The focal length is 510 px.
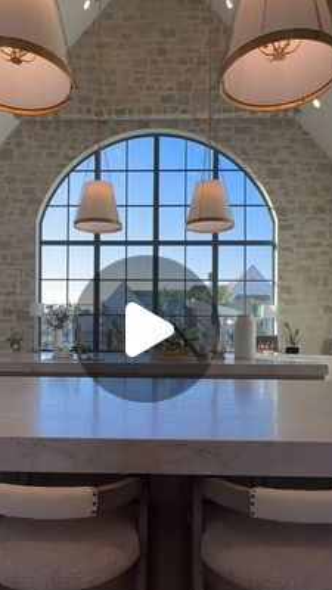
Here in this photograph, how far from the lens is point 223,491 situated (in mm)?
1102

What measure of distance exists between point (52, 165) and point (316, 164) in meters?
4.13

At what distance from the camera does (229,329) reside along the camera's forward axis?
313 inches

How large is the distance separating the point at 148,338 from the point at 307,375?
4.56 feet

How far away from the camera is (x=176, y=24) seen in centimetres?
803

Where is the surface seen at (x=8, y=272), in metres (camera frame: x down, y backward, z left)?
(-0.35, -8.08, 2.50)

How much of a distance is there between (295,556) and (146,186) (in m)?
7.76

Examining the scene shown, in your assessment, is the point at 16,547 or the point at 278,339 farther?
the point at 278,339

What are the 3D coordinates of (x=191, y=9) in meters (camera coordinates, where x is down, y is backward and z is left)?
(-4.25, -8.01, -0.37)

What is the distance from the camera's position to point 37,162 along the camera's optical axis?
8.23 metres

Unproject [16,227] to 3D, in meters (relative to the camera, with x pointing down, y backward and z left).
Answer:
(-1.05, -8.14, 2.36)

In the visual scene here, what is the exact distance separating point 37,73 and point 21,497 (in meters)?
1.71

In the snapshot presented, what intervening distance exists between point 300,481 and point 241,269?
694 cm

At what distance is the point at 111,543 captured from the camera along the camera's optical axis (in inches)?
44.6

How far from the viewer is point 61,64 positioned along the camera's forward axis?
6.07ft

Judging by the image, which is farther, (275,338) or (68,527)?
(275,338)

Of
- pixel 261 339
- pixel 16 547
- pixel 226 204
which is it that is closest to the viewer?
pixel 16 547

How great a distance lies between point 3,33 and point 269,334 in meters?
6.90

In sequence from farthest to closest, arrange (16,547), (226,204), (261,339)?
(261,339), (226,204), (16,547)

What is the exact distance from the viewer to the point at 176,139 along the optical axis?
8.53 meters

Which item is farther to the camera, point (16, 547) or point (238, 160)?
point (238, 160)

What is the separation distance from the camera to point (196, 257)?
27.7ft

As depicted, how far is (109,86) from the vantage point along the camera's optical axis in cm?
809
